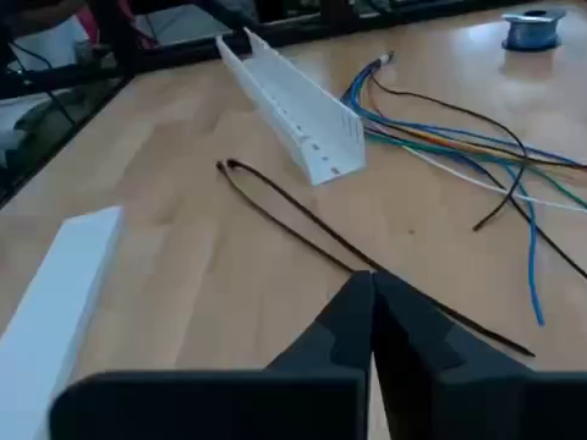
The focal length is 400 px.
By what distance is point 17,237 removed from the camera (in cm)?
37.4

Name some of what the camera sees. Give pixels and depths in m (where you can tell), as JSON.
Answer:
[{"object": "slotted strip", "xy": [295, 103], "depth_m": 0.464}, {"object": "dark looped ziptie", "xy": [307, 220], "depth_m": 0.302}, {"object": "cables", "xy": [514, 160]}]

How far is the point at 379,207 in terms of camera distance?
0.296m

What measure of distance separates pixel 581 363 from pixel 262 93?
35.3 centimetres

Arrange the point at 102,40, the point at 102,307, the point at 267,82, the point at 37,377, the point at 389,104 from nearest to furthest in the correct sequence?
the point at 37,377, the point at 102,307, the point at 389,104, the point at 267,82, the point at 102,40

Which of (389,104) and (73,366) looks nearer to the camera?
(73,366)

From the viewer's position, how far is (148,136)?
0.491 meters

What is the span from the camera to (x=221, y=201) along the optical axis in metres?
0.350

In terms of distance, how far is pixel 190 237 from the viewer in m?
0.318

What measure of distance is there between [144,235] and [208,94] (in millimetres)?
300

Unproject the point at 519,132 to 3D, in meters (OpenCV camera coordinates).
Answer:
(0.202, -0.079, 0.335)

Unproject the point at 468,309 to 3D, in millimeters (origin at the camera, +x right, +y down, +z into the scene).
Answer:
(95, 49, 206)

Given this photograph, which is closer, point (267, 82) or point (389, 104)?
point (389, 104)

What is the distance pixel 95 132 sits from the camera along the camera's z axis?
21.30 inches

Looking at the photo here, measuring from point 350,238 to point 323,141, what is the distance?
5.75 inches

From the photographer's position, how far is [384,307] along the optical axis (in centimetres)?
8.2

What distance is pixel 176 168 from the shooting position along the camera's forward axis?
0.412m

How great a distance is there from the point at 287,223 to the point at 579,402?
0.274 meters
